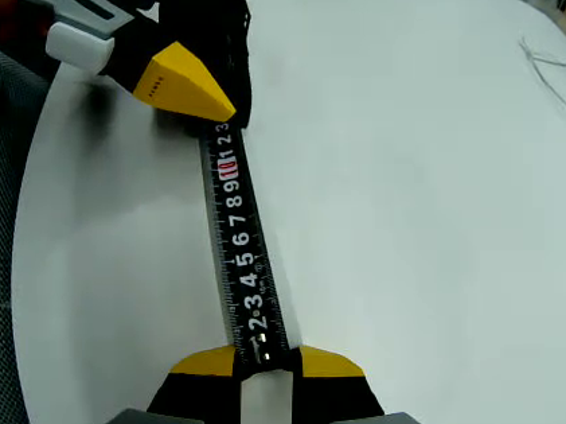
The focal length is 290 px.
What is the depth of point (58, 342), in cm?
12.3
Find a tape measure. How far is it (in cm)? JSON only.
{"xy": [245, 276], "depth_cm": 11.7}
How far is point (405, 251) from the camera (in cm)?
14.0
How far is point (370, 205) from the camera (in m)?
0.150
